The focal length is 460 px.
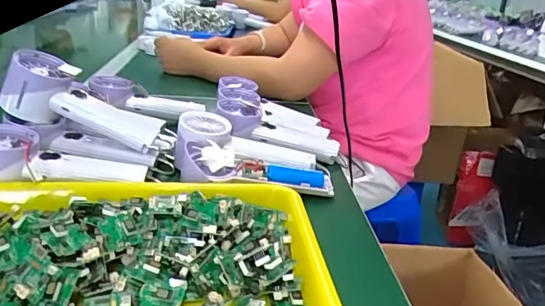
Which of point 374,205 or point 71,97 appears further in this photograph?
point 374,205

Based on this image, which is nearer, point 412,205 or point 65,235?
point 65,235

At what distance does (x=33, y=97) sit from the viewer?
1.625 ft

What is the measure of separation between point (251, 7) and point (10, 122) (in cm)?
125.3

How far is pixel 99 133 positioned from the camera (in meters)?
0.538

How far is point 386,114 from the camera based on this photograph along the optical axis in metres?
0.941

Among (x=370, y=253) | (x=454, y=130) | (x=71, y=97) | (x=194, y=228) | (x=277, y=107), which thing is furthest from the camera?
(x=454, y=130)

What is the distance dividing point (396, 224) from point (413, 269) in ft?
0.615

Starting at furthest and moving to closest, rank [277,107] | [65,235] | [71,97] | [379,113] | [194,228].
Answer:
[379,113]
[277,107]
[71,97]
[194,228]
[65,235]

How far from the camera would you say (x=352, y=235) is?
494 mm

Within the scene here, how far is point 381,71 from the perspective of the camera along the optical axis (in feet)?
3.043

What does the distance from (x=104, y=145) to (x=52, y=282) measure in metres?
0.233

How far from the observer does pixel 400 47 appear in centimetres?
91.0

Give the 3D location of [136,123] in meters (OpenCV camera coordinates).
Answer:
(-0.164, -0.036, 0.563)

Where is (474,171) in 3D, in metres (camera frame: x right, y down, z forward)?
(0.716, 0.064, 1.610)

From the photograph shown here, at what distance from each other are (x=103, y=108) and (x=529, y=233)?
130.9 centimetres

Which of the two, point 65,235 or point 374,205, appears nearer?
point 65,235

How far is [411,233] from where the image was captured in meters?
1.191

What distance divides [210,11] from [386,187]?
0.703m

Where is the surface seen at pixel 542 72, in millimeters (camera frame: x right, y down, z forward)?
(828, -247, 1384)

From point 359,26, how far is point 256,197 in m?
0.455

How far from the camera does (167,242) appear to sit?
0.394m

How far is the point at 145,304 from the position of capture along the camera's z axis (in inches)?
13.47
